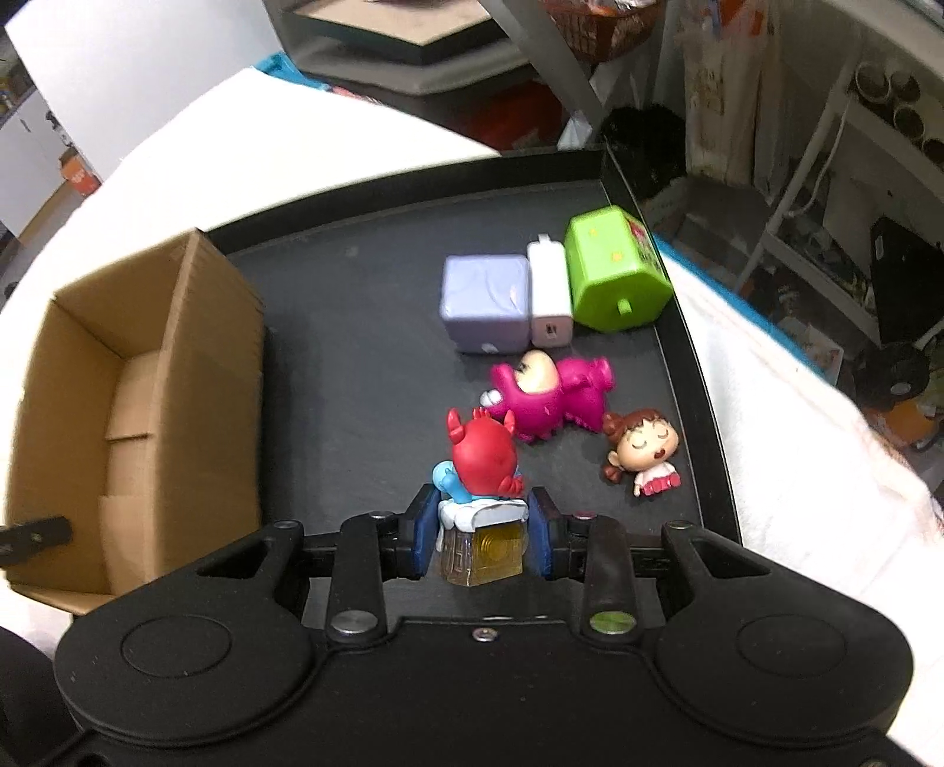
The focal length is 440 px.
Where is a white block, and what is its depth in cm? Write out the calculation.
Pixel: (549, 301)
Edge pixels: (530, 292), (569, 290)
Size in the image = √((569 − 530)² + (292 − 290)²) = 39 px
Actual size ≈ 2.0 cm
Distance = focal length × actual size / size in the image = 440 × 2.0 / 39 = 22.6 cm
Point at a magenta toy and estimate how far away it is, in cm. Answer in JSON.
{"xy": [549, 398], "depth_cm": 20.0}
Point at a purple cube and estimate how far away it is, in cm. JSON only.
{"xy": [484, 301], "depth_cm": 21.3}
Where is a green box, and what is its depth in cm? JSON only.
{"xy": [614, 277], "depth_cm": 20.3}
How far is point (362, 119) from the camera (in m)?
0.361
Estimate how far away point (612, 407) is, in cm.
22.8
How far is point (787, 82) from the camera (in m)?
0.325
